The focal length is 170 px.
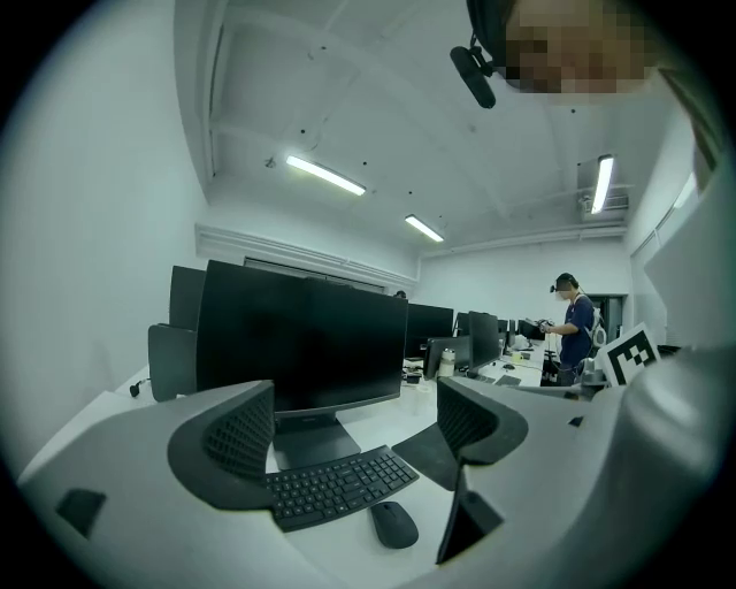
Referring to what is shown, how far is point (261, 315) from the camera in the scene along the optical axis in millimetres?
315

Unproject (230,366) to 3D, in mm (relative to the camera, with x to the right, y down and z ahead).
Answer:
(-264, 138, 273)

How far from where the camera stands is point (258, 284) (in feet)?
1.034

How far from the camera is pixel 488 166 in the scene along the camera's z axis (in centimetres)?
197.8

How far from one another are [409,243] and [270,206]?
361.5 centimetres

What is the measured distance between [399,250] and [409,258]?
428mm

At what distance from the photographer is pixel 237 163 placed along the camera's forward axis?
2132mm

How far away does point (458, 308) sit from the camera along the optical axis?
3.861 metres

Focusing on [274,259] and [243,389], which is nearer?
[243,389]

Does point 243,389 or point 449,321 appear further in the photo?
point 449,321

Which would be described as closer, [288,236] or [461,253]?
[288,236]

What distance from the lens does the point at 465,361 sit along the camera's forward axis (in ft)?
4.061

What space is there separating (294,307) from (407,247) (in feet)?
15.451

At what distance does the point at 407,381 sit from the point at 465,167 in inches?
121.46

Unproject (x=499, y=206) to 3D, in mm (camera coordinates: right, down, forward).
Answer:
(2664, -1782, 2737)

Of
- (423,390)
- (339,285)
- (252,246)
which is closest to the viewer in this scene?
(339,285)

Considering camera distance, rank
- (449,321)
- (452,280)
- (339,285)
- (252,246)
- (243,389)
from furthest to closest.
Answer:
1. (452,280)
2. (252,246)
3. (449,321)
4. (339,285)
5. (243,389)

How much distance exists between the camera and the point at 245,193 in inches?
97.63

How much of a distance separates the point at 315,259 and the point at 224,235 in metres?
1.662

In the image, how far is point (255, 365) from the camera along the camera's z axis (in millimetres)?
301

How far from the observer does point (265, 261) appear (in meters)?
3.052

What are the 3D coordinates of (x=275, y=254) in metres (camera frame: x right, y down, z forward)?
(-1.645, -0.736, 2.887)

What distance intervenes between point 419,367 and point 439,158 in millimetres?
2840
